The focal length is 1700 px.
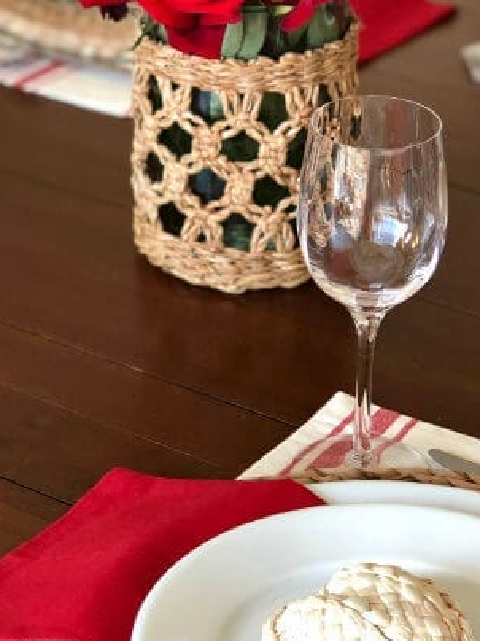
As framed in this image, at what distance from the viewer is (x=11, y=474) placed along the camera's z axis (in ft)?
3.04

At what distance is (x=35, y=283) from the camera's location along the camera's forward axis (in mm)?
1130

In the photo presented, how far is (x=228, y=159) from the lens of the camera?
1060 millimetres

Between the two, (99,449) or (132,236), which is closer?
(99,449)

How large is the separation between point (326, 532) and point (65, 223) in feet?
1.60

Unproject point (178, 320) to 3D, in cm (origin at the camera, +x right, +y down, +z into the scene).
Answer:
(-4, 0, 108)

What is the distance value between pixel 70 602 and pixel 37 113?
692mm

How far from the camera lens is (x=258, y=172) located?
1063 mm

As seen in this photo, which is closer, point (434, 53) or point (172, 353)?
point (172, 353)

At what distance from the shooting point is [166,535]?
805 mm

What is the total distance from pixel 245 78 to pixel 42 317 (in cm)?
20

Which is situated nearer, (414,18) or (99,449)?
(99,449)

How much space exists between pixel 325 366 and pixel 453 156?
320 millimetres

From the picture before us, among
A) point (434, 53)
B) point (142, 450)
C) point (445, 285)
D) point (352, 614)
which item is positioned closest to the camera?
point (352, 614)

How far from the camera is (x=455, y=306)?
1.11 m

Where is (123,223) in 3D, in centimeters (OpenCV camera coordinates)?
(-8, -7, 121)

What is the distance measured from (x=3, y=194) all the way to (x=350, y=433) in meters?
0.40

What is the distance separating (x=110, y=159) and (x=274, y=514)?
1.79ft

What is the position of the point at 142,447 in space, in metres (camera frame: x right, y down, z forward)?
(-0.05, 0.07, 0.95)

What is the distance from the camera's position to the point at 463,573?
2.49 ft

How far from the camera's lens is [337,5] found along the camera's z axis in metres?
1.05

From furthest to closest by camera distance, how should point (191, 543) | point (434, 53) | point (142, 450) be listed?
1. point (434, 53)
2. point (142, 450)
3. point (191, 543)

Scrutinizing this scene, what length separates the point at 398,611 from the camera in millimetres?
672
